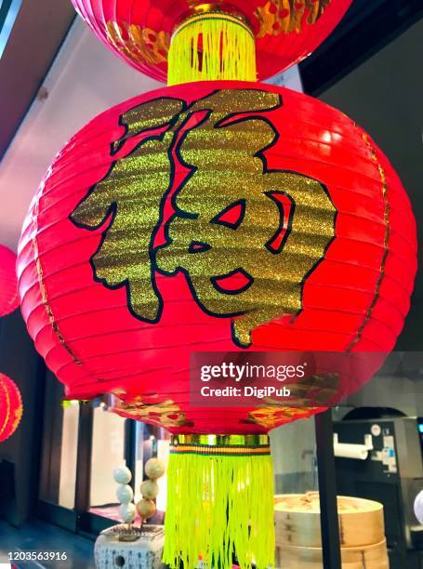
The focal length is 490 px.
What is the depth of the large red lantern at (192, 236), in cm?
37.1
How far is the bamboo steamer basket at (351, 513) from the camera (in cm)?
117.2
